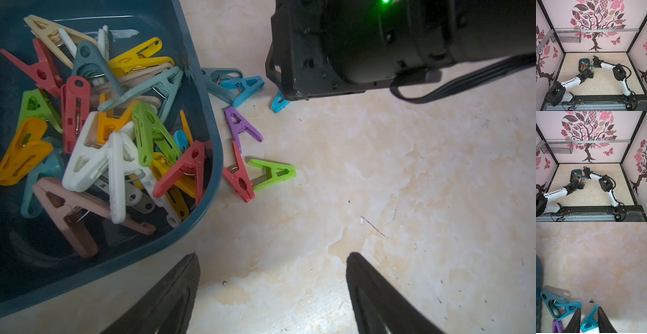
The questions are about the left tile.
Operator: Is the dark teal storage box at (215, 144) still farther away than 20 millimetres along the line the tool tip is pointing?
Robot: Yes
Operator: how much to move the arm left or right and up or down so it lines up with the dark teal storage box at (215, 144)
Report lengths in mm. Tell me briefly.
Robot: I'd say 33 millimetres left and 44 millimetres up.
